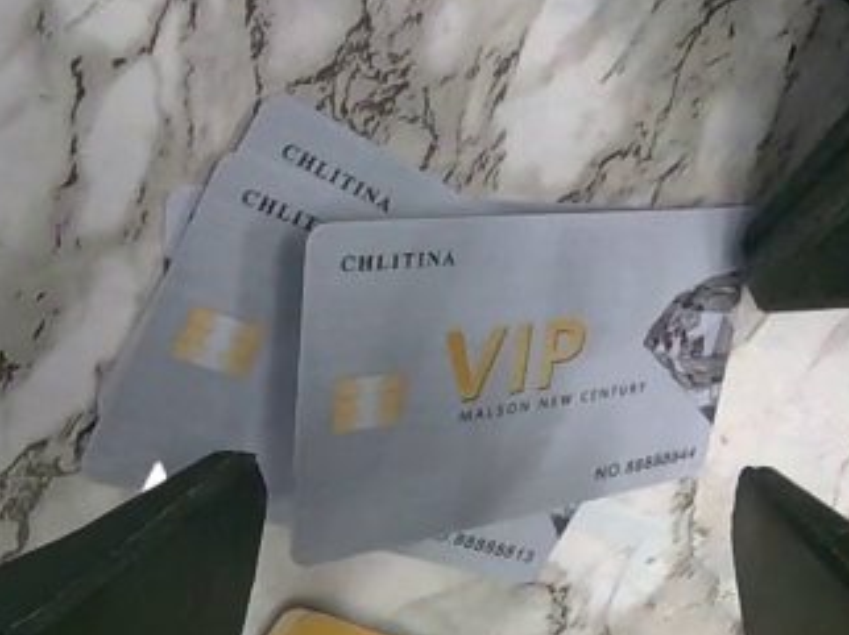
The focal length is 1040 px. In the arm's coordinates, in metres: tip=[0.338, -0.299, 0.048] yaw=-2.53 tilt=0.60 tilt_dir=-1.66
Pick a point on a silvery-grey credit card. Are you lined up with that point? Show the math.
Silvery-grey credit card: pixel (510, 364)
Going straight down, the gripper lands at: (431, 420)
Error right in the image ≈ 0.014 m
Error up in the image ≈ 0.007 m
Image right, in the arm's axes = (cos(yaw), sin(yaw)) = (cos(-2.53), sin(-2.53)) = (-0.819, -0.574)
Image up, in the arm's axes = (-sin(yaw), cos(yaw)) = (0.574, -0.819)
Move = error right · image right + error up · image up = 0.014 · (-0.819, -0.574) + 0.007 · (0.574, -0.819) = (-0.007, -0.014) m
Goal = tip + move = (0.338, -0.299) + (-0.007, -0.014) = (0.331, -0.313) m
Distance to move = √((-0.007)² + (-0.014)²) = 0.016 m
Lined up (within 0.02 m)? 0.016 < 0.02, so yes
